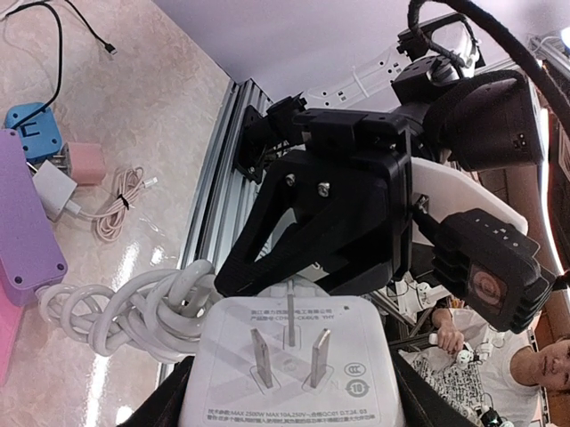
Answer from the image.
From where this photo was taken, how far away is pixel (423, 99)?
around 23.1 centimeters
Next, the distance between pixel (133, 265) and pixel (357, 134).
around 28.3 centimeters
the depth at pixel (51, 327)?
around 21.3 centimeters
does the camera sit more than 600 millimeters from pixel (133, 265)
nope
